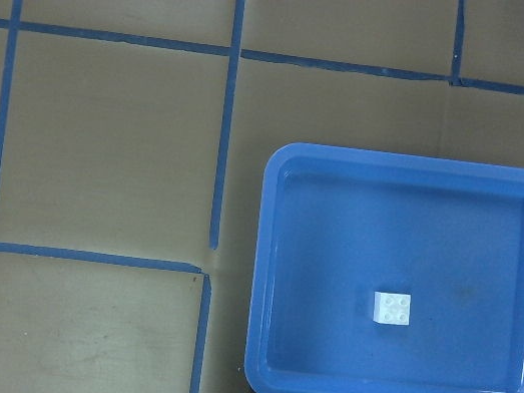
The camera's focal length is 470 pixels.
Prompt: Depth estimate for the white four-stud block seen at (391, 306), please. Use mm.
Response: It's roughly 477 millimeters from the lens.

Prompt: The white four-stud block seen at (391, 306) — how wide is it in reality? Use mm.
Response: Something like 35 millimeters.

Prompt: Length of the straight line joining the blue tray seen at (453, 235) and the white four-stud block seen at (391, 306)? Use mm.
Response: Roughly 106 millimeters in a straight line.

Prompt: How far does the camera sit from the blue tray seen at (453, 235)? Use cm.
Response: About 50.1 centimeters.

